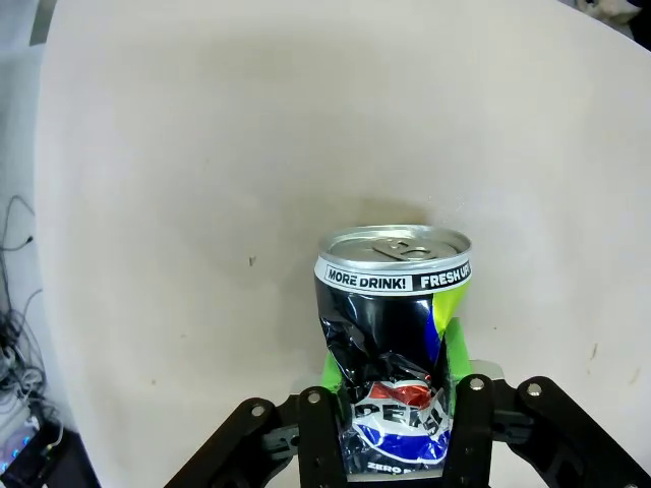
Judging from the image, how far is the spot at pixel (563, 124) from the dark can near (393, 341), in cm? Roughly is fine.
12 centimeters
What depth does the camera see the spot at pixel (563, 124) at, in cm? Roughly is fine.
14 centimeters
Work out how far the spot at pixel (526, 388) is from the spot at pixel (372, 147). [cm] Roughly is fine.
11 centimeters
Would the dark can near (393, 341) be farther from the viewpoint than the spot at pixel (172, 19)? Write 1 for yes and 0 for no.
0
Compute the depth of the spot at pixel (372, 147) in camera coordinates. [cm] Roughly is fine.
14 centimeters
